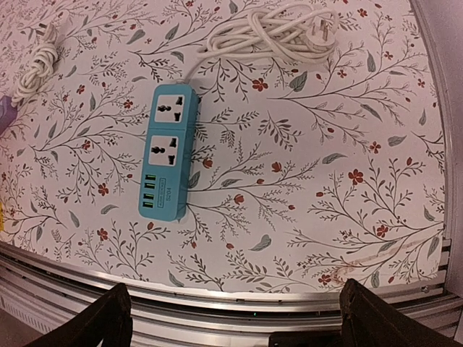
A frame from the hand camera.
> From the camera's view, is the claim 'the blue power strip is not right of the plug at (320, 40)' mistaken?
a. no
b. yes
a
> If crop_x is updated from the plug's center x to the blue power strip's center x, does the crop move toward the left or right?
a. right
b. left
b
> Which of the blue power strip or the plug would a wiper moving upward from the image's bottom border reach sooner?
a. the plug
b. the blue power strip
b
